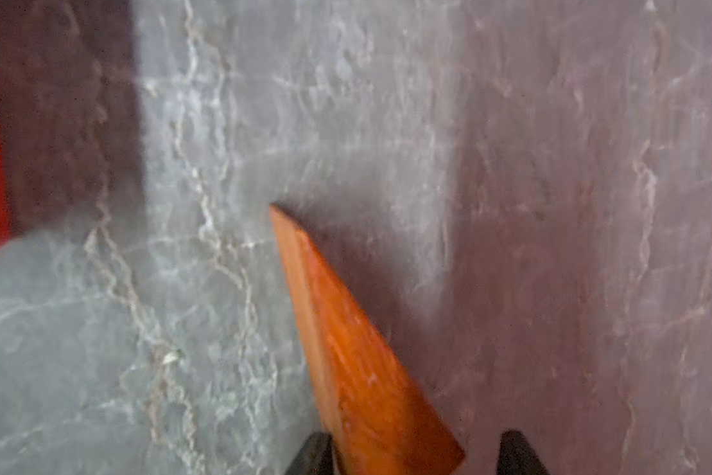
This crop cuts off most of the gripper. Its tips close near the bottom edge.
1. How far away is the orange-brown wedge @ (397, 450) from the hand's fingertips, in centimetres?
1.6 centimetres.
